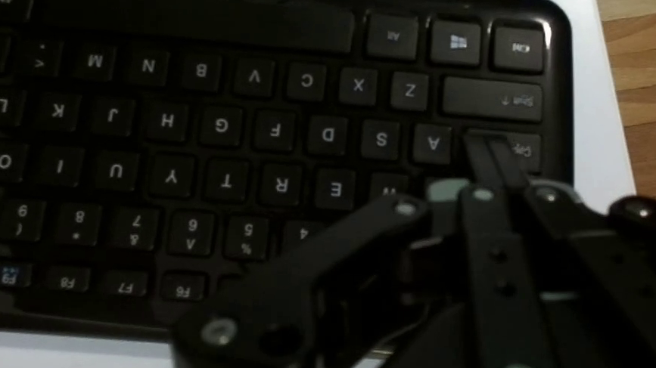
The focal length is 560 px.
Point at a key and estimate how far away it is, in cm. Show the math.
Position in the image: (194, 224)
Opposite edges: (168, 231), (214, 235)
Apparent span = √((214 − 168)² + (235 − 231)²) = 46 px
Actual span ≈ 1.5 cm
Distance = focal length × actual span / apparent span = 560 × 1.5 / 46 = 18.3 cm
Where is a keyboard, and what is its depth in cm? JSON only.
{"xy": [157, 110], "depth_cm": 19.6}
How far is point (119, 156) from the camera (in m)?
0.193
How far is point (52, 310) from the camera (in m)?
0.185
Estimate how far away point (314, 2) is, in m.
0.210
